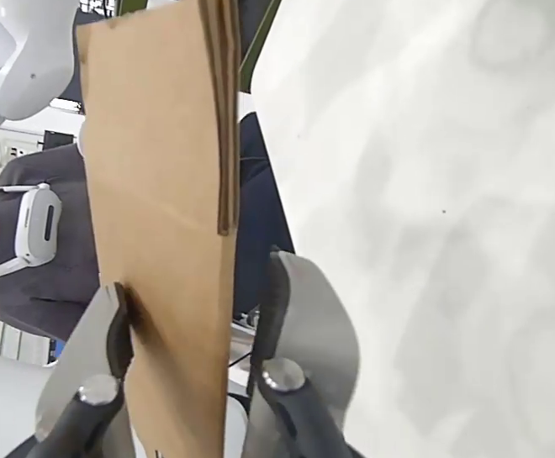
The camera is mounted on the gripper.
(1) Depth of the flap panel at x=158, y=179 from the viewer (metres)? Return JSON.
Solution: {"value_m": 0.102}
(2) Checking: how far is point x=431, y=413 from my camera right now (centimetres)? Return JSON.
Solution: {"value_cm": 28.6}
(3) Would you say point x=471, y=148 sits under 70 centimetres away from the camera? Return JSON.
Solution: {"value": true}
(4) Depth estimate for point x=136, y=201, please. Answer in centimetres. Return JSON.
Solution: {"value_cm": 11.4}
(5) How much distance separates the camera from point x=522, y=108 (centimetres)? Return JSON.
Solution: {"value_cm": 25.8}
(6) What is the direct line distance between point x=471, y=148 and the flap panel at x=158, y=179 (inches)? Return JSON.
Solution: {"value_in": 9.6}
